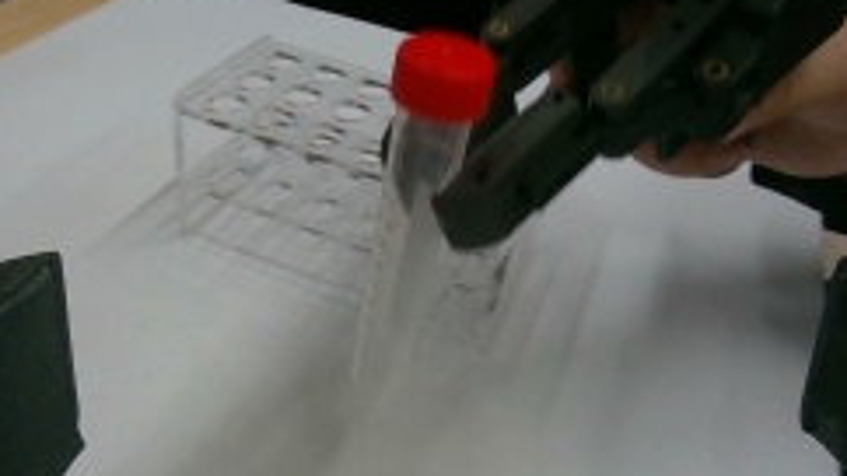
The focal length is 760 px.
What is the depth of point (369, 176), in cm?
30.1
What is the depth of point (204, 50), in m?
0.516
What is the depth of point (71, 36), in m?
0.515
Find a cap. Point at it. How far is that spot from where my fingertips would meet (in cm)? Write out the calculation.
Where the fingertips would meet: at (435, 270), depth ≈ 11.2 cm
Cap: at (442, 85), depth ≈ 15.2 cm
Forward = object depth - fingertip depth = 15.2 - 11.2 = 4.0 cm
Right of the fingertips ≈ 0.5 cm
Down from the fingertips ≈ -3.6 cm
Straight-line distance = sqrt(forward^2 + right^2 + down^2) = sqrt(4.0^2 + 0.5^2 + (-3.6)^2) = 5.4 cm
